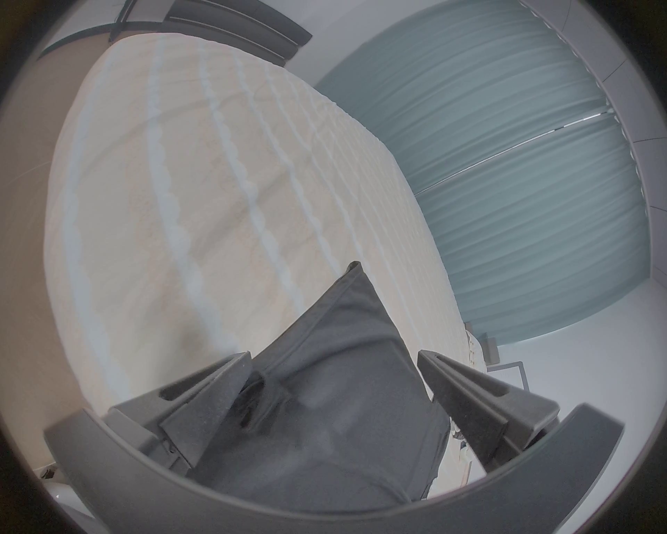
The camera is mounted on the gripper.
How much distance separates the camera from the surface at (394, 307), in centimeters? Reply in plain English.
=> In camera coordinates, the surface at (394, 307) has a depth of 33.1 cm.
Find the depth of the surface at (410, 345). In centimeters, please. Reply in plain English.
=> The z-distance from the camera to the surface at (410, 345) is 33.5 cm.
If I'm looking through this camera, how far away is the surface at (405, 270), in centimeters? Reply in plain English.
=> In this image, the depth of the surface at (405, 270) is roughly 44.0 cm.
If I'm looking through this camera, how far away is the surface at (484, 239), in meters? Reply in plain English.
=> The surface at (484, 239) appears at a camera distance of 1.244 m.
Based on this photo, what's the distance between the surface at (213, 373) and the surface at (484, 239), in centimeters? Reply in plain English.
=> Between the surface at (213, 373) and the surface at (484, 239), the distance is 179.9 cm.
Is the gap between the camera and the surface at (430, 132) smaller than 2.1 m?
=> Yes.
